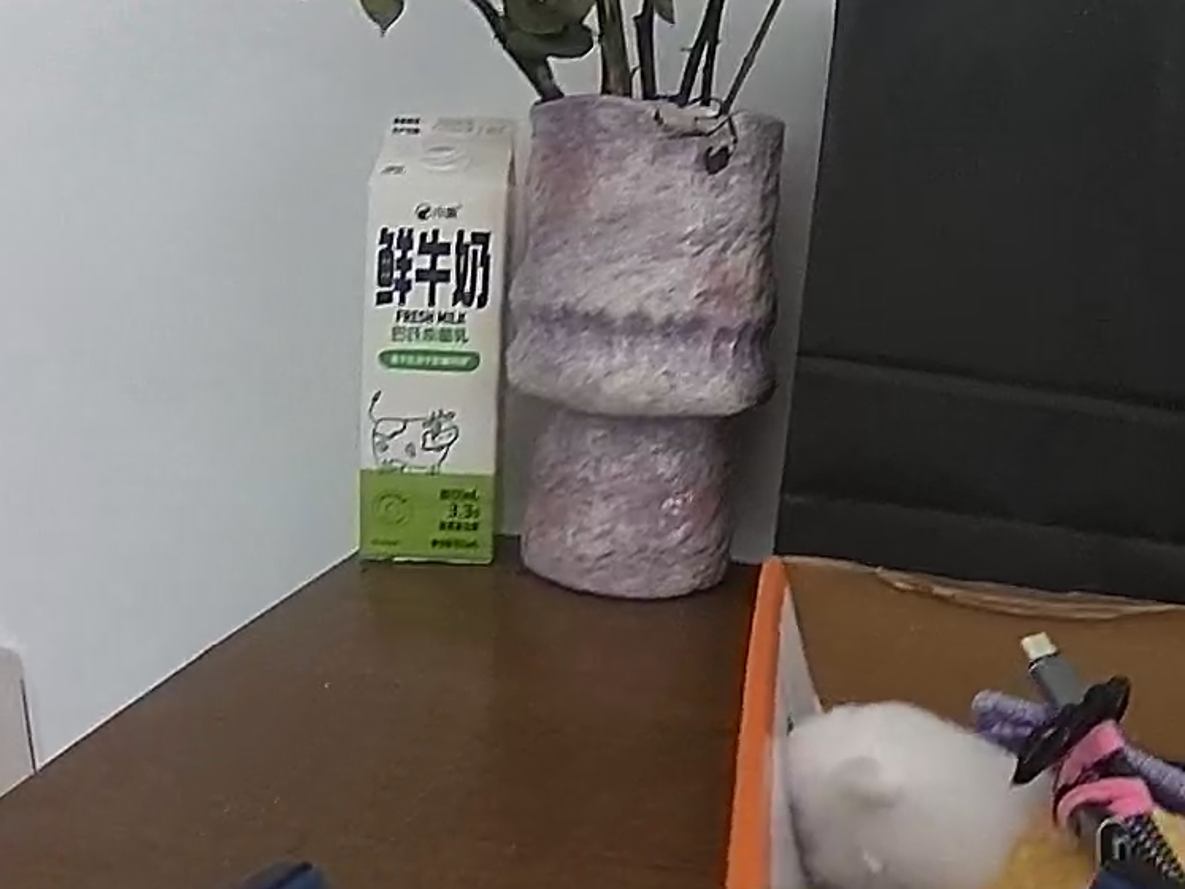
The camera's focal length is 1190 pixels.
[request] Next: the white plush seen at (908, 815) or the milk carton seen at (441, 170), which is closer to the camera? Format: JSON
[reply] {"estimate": "white plush"}
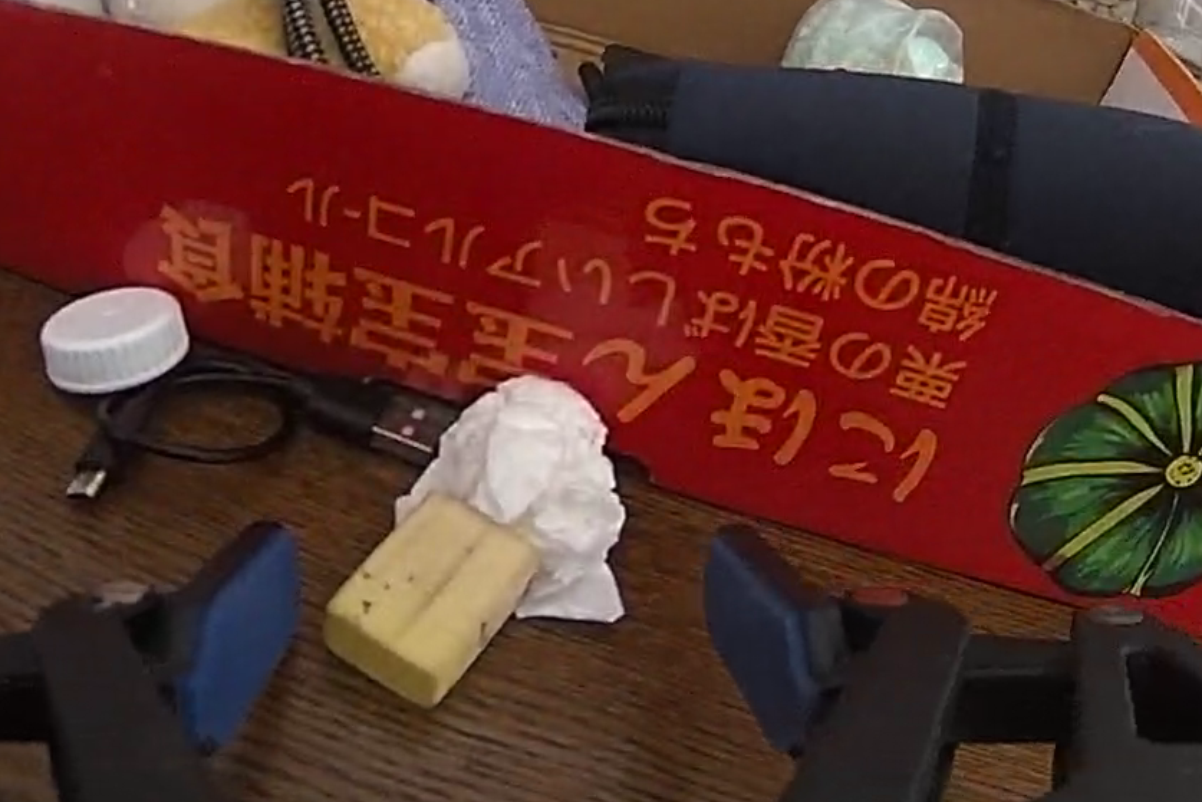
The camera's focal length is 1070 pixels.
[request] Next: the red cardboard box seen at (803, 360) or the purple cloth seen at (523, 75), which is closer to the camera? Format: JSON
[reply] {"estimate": "red cardboard box"}
